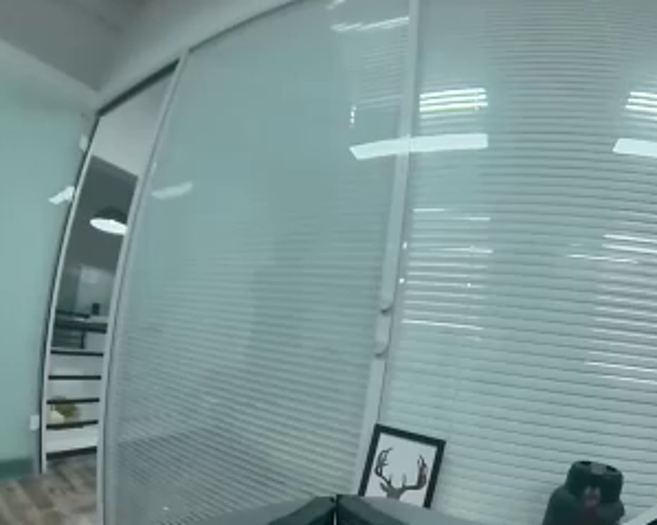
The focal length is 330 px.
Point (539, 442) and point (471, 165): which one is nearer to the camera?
point (539, 442)

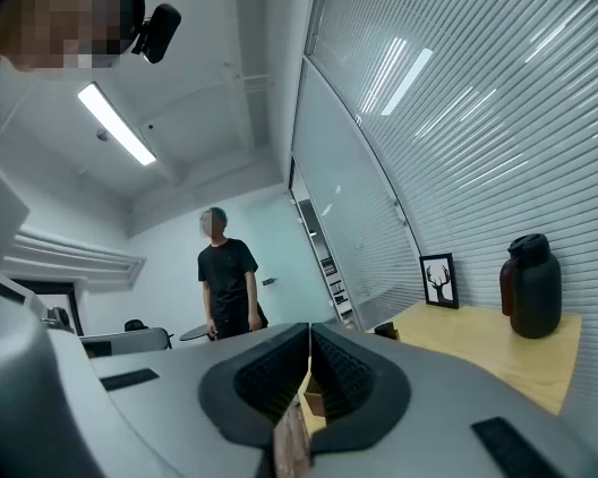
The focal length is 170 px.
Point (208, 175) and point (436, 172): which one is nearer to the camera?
point (436, 172)

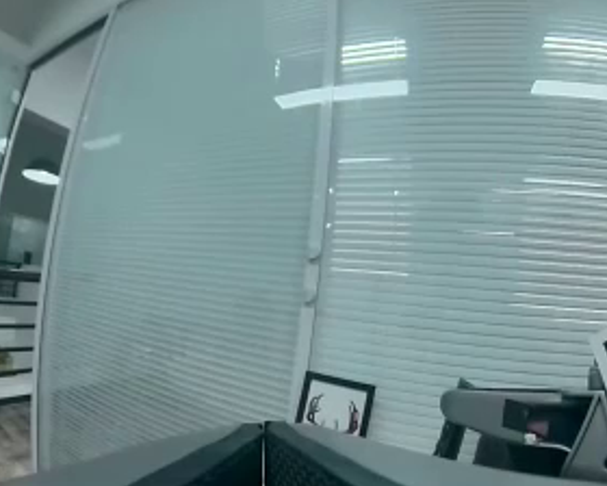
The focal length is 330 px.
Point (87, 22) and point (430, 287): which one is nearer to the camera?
point (430, 287)

